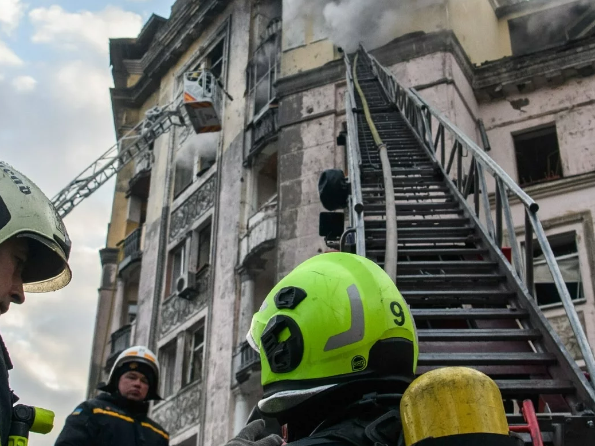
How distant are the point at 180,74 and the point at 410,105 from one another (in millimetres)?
13820

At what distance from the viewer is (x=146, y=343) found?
23684mm

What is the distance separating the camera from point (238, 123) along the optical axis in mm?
22488

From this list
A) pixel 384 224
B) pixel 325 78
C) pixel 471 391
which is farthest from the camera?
pixel 325 78

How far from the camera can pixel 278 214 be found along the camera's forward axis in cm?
1787

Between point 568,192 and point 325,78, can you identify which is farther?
point 325,78

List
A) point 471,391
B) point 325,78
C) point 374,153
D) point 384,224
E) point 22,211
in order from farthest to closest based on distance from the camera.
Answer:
point 325,78, point 374,153, point 384,224, point 22,211, point 471,391

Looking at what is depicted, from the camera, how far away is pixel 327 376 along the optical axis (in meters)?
2.51

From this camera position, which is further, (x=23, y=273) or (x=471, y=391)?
(x=23, y=273)

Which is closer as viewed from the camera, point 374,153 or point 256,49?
point 374,153

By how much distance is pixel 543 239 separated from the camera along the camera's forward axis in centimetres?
699

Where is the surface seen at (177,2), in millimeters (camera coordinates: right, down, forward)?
(-3764, -7040, 28823)

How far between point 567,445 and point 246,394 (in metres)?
13.9

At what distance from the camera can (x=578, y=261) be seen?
15.4 m

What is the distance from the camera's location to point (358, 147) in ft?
38.7

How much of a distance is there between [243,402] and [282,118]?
5.88 m

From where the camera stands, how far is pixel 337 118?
18.1 metres

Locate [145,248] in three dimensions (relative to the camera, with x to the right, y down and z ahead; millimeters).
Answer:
(-4177, 691, 25806)

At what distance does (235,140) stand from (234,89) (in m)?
1.74

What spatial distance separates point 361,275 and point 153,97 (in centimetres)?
2808

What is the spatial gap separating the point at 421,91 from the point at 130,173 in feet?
52.1

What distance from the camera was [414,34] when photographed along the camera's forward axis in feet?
60.0

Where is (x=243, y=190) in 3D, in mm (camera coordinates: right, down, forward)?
(-1232, -760, 21140)
